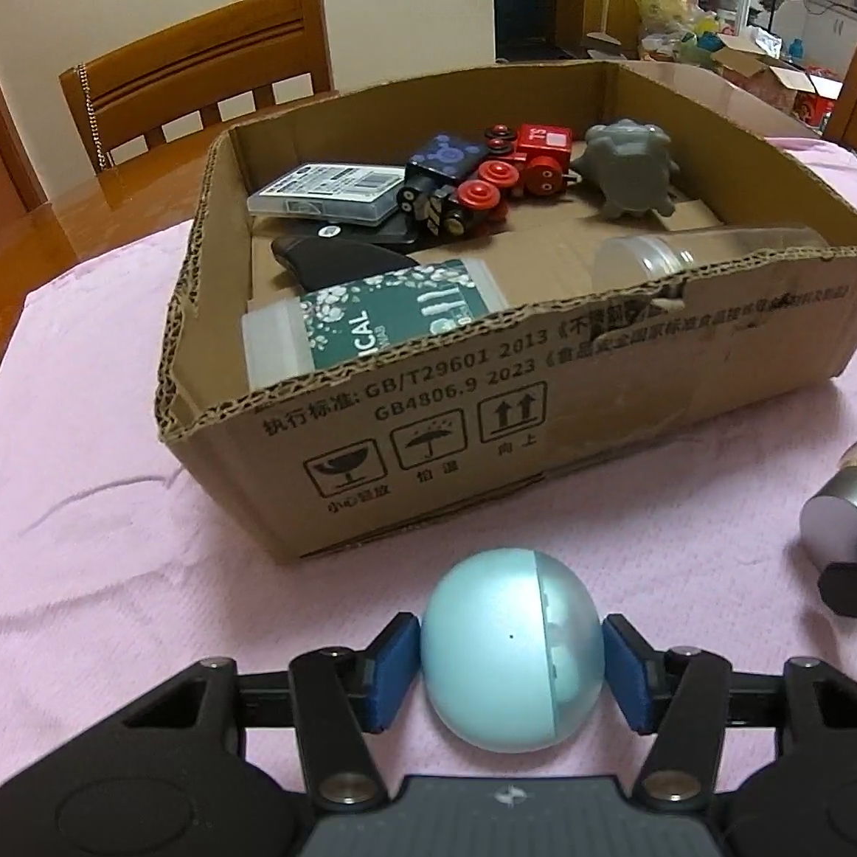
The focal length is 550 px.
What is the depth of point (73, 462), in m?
0.20
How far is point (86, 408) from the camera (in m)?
0.21
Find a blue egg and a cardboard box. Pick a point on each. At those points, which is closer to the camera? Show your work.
Blue egg: pixel (511, 650), depth ≈ 13.3 cm
Cardboard box: pixel (591, 414), depth ≈ 16.4 cm
Comparison: 13.3 < 16.4
Answer: blue egg
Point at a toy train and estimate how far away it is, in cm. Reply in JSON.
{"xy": [517, 174], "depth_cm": 22.7}
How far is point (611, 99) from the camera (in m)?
0.29
